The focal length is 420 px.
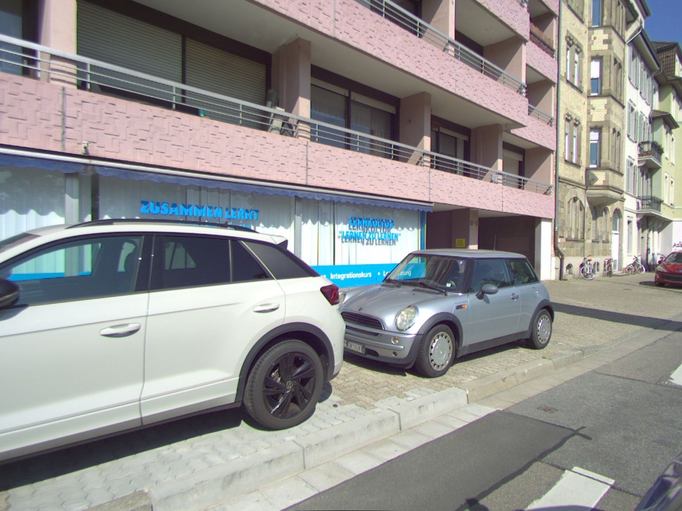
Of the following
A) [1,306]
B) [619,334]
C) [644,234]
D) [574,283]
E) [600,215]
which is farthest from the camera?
[644,234]

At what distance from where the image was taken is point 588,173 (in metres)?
20.5

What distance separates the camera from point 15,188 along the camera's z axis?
601cm

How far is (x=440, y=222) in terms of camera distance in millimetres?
16627

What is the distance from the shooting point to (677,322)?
9.26m

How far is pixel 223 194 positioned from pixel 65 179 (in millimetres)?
5207

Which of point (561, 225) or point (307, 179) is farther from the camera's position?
point (561, 225)

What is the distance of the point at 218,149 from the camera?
764 centimetres

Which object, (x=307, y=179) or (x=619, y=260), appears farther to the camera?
(x=619, y=260)

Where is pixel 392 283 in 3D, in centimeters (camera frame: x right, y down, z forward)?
(70, 36, 567)

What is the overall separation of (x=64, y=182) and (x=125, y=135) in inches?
222

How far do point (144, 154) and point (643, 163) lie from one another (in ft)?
105

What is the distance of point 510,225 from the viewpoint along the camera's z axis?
1902 centimetres

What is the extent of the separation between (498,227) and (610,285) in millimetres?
5064

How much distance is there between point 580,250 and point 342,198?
1540 cm

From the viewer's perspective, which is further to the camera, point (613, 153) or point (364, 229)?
point (613, 153)

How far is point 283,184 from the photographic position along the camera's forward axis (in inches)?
330

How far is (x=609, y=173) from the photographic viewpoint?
66.6 ft

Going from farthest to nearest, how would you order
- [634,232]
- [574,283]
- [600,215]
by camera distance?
[634,232] > [600,215] > [574,283]

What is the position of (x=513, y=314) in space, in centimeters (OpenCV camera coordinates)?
(232, 75, 566)

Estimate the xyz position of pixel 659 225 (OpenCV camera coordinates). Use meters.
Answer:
(25.37, -2.35, 33.37)

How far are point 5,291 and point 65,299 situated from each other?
28 cm

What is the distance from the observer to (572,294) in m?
13.0
